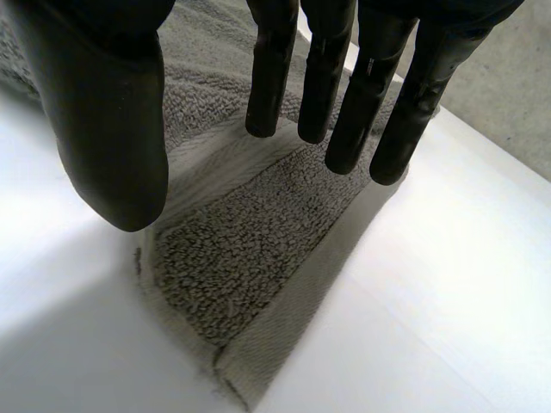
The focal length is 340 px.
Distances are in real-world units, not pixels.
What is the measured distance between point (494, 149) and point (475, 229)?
0.279 meters

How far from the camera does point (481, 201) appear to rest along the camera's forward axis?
1.326ft

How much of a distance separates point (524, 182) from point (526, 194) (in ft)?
0.131

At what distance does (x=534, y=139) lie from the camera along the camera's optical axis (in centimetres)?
54.9

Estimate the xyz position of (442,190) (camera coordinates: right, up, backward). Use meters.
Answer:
(0.194, 0.015, -0.386)

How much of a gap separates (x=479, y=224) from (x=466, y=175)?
102 millimetres

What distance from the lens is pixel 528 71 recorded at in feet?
1.717

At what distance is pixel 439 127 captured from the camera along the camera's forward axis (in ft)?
1.718

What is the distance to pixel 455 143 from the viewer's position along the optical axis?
0.504 m

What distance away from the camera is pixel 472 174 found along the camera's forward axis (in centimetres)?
45.1

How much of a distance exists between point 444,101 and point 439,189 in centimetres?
29.4

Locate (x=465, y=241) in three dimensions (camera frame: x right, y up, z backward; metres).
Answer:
(0.191, -0.037, -0.333)

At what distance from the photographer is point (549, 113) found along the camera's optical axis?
20.73 inches

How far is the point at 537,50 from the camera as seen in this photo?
509mm

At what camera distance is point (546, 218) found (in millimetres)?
446

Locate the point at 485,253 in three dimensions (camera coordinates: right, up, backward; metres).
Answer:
(0.210, -0.049, -0.331)
